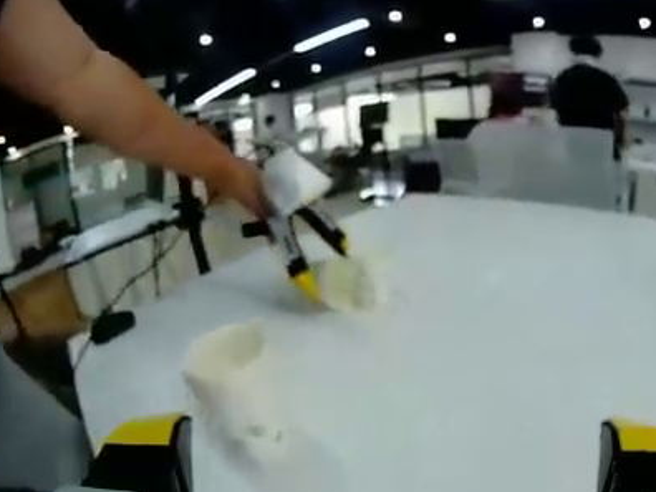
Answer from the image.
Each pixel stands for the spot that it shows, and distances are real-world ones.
What is the distance between the point at column 259, row 93 and the point at column 312, row 456, measured point to point? -> 629 centimeters
What's the z-distance of the point at column 312, row 456 from the camera? -> 25 centimeters
How distant is the point at column 481, row 236 from the point at column 653, row 62? -> 477 centimeters
Report the depth value at the point at column 653, row 62. -> 253 centimeters
Which of the point at column 481, row 236 and the point at column 259, row 93 is the camera farther from? -> the point at column 259, row 93
